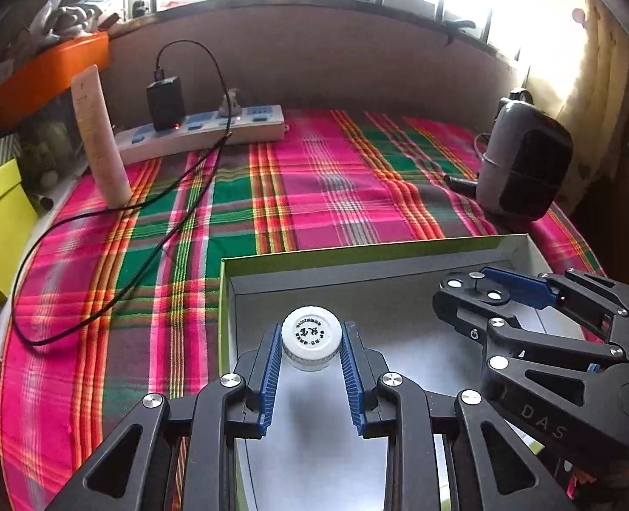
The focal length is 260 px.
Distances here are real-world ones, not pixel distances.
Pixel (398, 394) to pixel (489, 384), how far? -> roughly 0.034 m
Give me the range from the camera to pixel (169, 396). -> Depth: 0.112 m.
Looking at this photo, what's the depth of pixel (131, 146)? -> Depth: 0.250 m.
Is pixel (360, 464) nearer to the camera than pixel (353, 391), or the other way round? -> Pixel (353, 391), I think.
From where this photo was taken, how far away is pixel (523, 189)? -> Roughly 0.200 m from the viewpoint.
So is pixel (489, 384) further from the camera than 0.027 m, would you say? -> Yep
